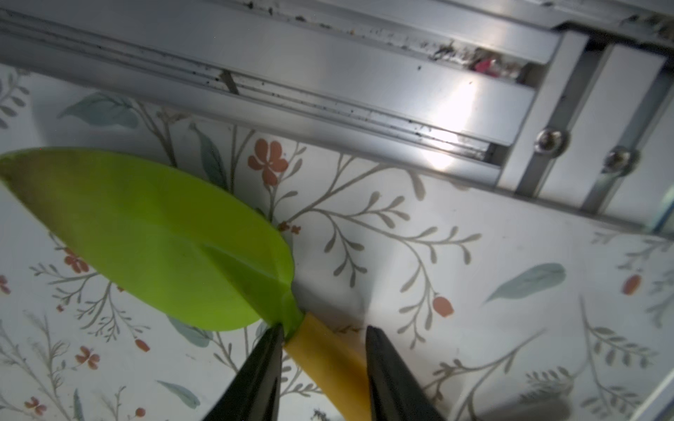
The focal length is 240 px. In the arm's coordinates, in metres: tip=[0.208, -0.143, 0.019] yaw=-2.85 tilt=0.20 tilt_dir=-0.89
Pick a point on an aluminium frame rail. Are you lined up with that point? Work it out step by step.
Aluminium frame rail: pixel (328, 84)
Where the gripper would land: (330, 317)
Offset right in the picture ~ -0.002 m
Offset up in the picture ~ 0.093 m
Picture right, in the arm's axes = (cos(yaw), sin(yaw)) = (cos(-2.85), sin(-2.85)) = (-0.958, -0.287)
Picture up, in the arm's axes = (-sin(yaw), cos(yaw)) = (0.287, -0.958)
Move = offset right * picture right + offset up * picture up = -0.002 * (-0.958, -0.287) + 0.093 * (0.287, -0.958) = (0.029, -0.089) m
Goal = tip + move = (0.208, -0.143) + (0.029, -0.089) = (0.237, -0.232) m
Distance to move = sqrt(0.029**2 + (-0.089)**2) = 0.094 m
Lined up (within 0.02 m)? 0.094 >= 0.02, so no
